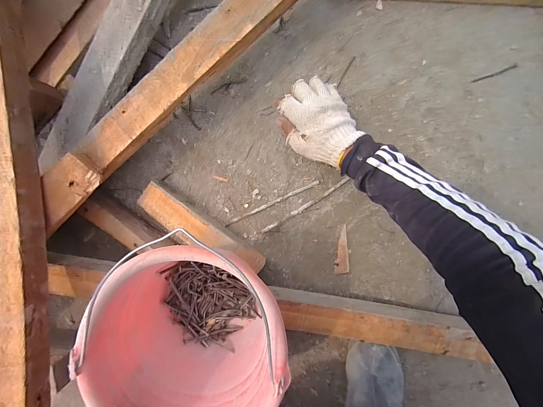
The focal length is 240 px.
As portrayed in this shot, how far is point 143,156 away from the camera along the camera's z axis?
49.7 cm

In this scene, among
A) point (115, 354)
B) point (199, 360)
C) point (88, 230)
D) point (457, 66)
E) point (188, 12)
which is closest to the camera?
point (115, 354)

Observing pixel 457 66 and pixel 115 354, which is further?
pixel 457 66

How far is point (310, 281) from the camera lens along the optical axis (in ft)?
1.578

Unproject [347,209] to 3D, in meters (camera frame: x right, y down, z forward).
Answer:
(0.144, 0.012, 0.464)

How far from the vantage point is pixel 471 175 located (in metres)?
0.445

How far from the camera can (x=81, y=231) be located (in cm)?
52.2

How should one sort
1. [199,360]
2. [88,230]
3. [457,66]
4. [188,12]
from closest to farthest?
[199,360], [457,66], [188,12], [88,230]

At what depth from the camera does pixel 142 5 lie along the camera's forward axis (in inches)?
15.25

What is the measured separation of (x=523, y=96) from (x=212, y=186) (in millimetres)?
576

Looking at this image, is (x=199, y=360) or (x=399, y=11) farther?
(x=399, y=11)

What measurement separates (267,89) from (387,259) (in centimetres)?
39.7

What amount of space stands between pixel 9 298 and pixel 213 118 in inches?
15.87

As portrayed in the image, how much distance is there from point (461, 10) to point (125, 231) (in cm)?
72.2

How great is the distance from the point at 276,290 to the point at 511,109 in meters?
0.521

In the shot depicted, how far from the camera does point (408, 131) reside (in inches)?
17.52

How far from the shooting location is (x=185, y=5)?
1.544ft

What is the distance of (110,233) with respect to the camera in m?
0.476

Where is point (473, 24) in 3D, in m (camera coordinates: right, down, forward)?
(0.350, -0.311, 0.422)

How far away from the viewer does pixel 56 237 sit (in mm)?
512

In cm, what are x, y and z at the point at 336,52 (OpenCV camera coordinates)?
(11.9, -27.8, 44.7)

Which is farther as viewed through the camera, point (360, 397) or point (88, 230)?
point (88, 230)

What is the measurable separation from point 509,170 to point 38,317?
0.786 meters
